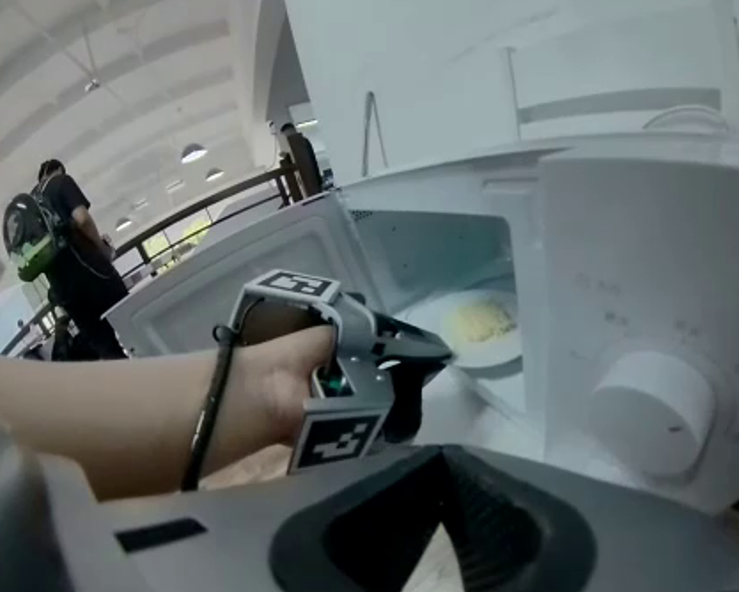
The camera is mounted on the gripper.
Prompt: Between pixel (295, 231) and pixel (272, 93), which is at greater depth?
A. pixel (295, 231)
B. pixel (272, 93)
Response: B

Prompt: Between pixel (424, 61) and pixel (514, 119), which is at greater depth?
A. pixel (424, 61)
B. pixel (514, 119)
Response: A

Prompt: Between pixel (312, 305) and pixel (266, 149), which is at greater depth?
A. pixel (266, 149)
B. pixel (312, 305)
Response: A

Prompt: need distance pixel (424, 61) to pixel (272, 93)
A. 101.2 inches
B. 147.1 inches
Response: B

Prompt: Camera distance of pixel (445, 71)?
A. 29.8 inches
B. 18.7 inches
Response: B

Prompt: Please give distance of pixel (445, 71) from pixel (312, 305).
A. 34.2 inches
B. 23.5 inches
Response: B

